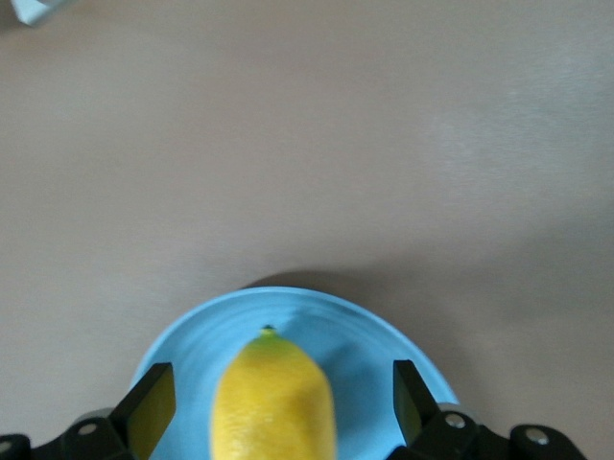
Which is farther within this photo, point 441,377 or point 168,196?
point 168,196

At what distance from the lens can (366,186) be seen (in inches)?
7.90

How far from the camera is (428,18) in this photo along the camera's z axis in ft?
0.622

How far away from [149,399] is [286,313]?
86 mm

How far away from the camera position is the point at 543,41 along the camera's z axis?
0.586 ft

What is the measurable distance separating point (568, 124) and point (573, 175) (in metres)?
0.025

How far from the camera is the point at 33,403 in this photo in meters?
0.259

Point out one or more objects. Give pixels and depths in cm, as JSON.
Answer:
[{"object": "lemon", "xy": [273, 407], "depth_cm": 15.6}]

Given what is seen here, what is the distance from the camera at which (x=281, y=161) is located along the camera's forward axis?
8.26 inches

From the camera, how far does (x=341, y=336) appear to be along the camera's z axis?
19.5 centimetres

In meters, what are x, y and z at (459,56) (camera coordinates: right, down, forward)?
(0.076, -0.089, 0.187)

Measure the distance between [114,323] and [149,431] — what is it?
13.7 centimetres

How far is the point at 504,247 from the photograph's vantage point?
187 millimetres

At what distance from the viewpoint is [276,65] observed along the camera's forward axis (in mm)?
208

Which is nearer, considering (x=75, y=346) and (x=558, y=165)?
(x=558, y=165)

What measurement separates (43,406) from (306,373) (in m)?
0.212

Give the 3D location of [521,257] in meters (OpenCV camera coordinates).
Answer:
(0.107, 0.013, 0.186)

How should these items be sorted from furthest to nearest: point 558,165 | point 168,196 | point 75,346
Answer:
1. point 75,346
2. point 168,196
3. point 558,165
